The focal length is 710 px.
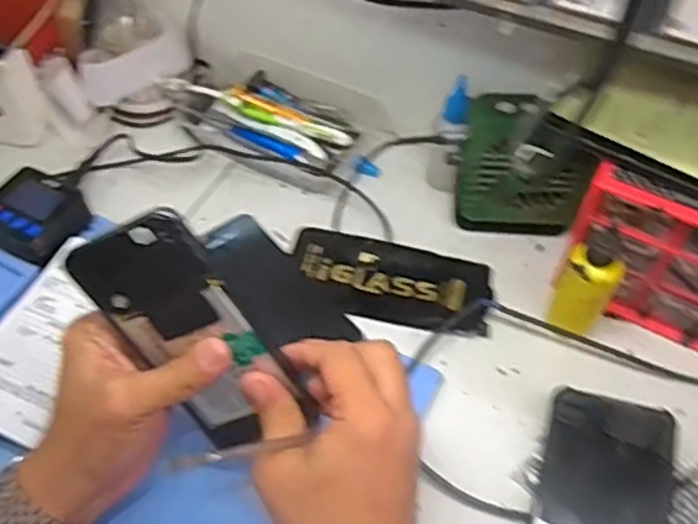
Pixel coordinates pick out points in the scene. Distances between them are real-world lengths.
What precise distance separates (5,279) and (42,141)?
0.16m

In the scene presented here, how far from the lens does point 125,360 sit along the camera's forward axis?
39.8 cm

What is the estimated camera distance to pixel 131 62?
626 millimetres

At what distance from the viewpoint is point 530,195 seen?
560 millimetres

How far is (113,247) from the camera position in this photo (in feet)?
1.17

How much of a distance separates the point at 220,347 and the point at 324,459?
83mm

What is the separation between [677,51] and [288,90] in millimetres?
392

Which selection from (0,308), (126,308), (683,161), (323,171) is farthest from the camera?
(323,171)

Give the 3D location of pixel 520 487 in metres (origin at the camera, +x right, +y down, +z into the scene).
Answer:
(0.110, 0.145, 0.461)

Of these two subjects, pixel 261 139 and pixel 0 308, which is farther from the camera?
pixel 261 139

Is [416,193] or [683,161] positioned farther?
[416,193]

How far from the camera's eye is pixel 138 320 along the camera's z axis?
15.22 inches

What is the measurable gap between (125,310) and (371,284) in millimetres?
224

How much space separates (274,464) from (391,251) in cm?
25.0

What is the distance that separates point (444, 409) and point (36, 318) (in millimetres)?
302

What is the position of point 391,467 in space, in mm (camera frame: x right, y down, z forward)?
(21, 102, 354)

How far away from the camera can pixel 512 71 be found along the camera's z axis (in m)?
0.55

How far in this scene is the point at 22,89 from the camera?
1.989ft

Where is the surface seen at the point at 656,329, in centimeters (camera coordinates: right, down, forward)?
(23.2, 5.1, 54.5)

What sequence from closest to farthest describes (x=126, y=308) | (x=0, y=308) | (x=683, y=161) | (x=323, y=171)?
(x=126, y=308)
(x=683, y=161)
(x=0, y=308)
(x=323, y=171)

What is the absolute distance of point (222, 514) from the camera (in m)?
0.44

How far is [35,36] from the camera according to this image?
60.7 cm

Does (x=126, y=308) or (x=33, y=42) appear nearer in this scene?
(x=126, y=308)
